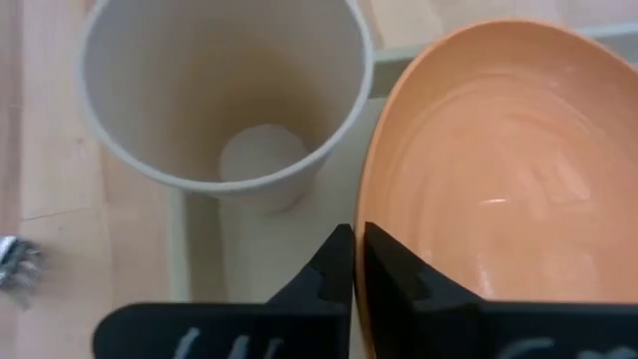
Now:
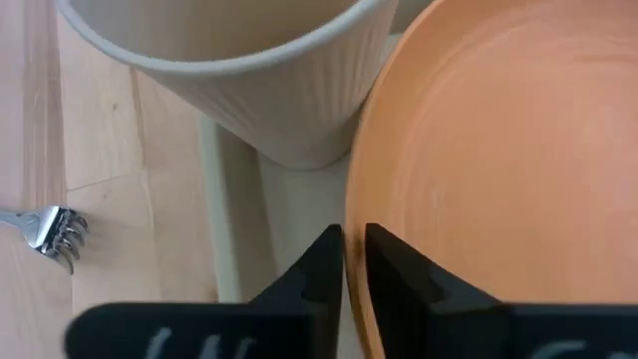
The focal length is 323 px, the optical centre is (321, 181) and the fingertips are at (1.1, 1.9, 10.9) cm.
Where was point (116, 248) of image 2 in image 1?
[70, 281]
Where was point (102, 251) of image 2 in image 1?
[56, 284]
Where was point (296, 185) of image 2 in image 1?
[257, 228]
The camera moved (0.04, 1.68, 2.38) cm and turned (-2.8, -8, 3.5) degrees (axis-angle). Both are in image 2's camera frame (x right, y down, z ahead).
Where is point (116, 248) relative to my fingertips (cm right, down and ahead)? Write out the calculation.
Same point in image 1: (70, 281)
Lens distortion: small
Without the rotation = (70, 281) rotated by (2.8, 8, -3.5) degrees = (144, 268)
Shift in x = 144 - 116 = 28 px
Pixels from centre = 144 - 321 = -177 px
Depth = (focal length * move right - pixels from centre * move ahead) / shift = (323 * 0.04 - (-177) * 2.38) / 28 = (12.92 - (-421.26)) / 28 = 434.18 / 28 = 15.5 cm
Right of the camera ≈ -10.0 cm
Down from the camera ≈ 3.3 cm
Offset = (right, down, depth) - fingertips = (-10.0, 3.3, 15.5) - (1.1, 1.9, 10.9) = (-11.1, 1.4, 4.6) cm
Between the fingers? no
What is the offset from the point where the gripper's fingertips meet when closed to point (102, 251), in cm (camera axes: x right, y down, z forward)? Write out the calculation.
Same point in image 1: (56, 284)
Lens distortion: small
Without the rotation = (56, 284) rotated by (2.8, 8, -3.5) degrees = (132, 271)
Shift in x = 132 - 102 = 30 px
Pixels from centre = 132 - 321 = -189 px
Depth = (focal length * move right - pixels from centre * move ahead) / shift = (323 * 0.04 - (-189) * 2.38) / 30 = (12.92 - (-449.82)) / 30 = 462.74 / 30 = 15.4 cm
Right of the camera = (x - centre x) * depth / focal length = (102 - 321) * 15.4 / 323 = -10.4 cm
Down from the camera = (y - centre y) * depth / focal length = (251 - 181) * 15.4 / 323 = 3.3 cm
Offset = (right, down, depth) - fingertips = (-10.4, 3.3, 15.4) - (1.1, 1.9, 10.9) = (-11.5, 1.4, 4.5) cm
Between the fingers? no
